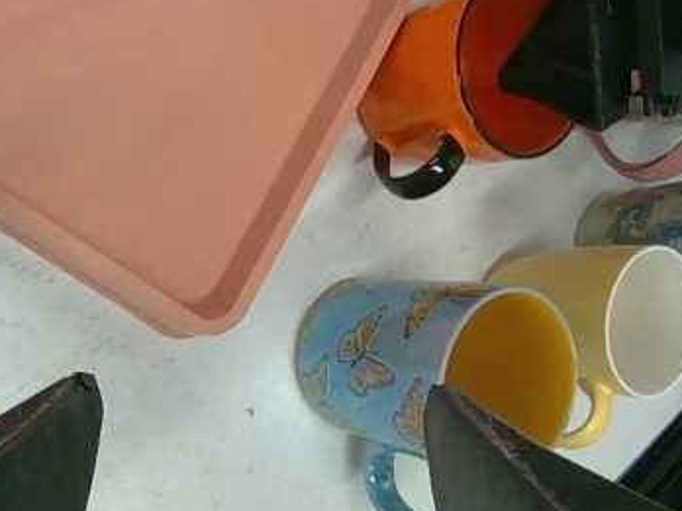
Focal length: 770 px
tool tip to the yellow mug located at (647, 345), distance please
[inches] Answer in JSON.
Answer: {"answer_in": 13.7}
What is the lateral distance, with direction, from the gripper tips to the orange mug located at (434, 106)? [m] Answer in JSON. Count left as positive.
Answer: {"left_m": -0.072}
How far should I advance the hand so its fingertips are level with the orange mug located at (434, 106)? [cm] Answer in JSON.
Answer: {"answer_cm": 22.1}
